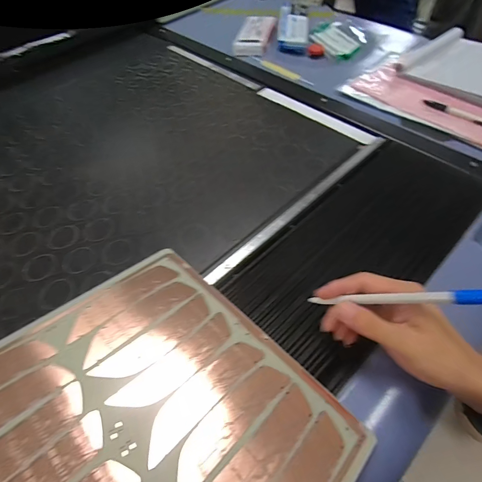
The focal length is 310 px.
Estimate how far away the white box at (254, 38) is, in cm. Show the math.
Edge pixels: (262, 16), (244, 56)
Physical span: about 10.7 cm
Span in the image = sqrt((262 - 244)^2 + (56 - 16)^2) = 44 px
Depth = focal length * physical span / span in the image = 310 * 10.7 / 44 = 75.4 cm
